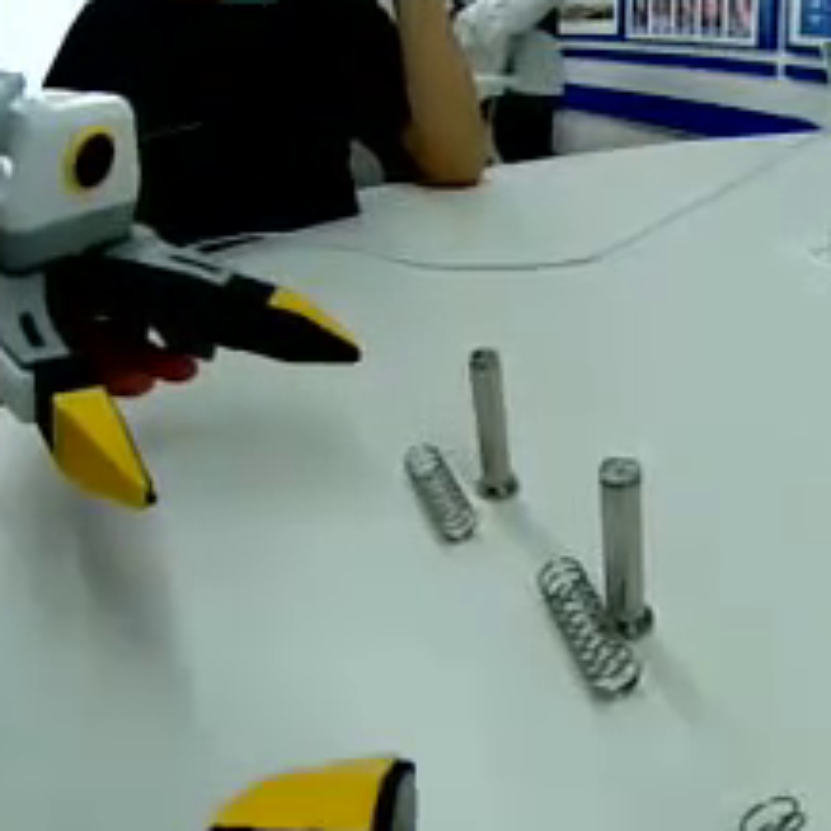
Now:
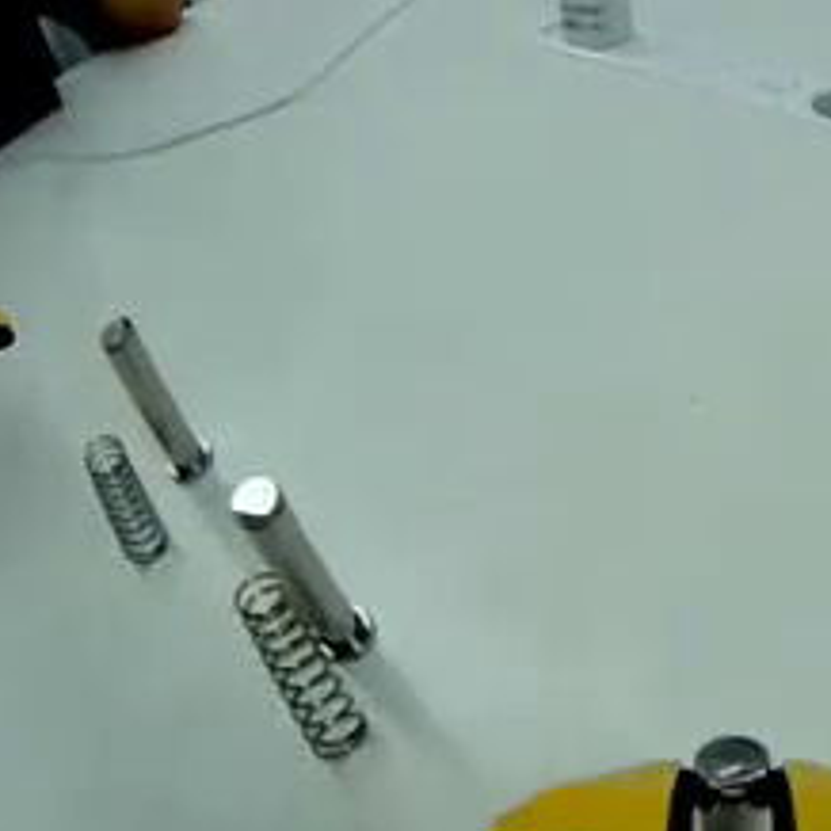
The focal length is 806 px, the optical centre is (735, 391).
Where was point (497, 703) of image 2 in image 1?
[756, 685]
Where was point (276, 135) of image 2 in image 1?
[581, 284]
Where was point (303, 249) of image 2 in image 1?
[611, 369]
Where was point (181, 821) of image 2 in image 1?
[444, 721]
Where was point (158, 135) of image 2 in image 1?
[466, 259]
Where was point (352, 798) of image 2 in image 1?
[617, 730]
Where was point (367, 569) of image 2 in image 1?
[659, 583]
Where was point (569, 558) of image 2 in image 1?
[827, 603]
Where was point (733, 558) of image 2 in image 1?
out of view
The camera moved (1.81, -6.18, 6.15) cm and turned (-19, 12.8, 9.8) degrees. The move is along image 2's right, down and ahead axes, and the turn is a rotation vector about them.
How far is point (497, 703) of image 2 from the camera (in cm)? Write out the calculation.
In image 1: (756, 685)
Lens distortion: too large to triangulate
Depth ≈ 17.2 cm
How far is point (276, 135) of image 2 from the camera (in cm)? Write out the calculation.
In image 1: (581, 284)
Lens distortion: too large to triangulate
Depth ≈ 37.6 cm
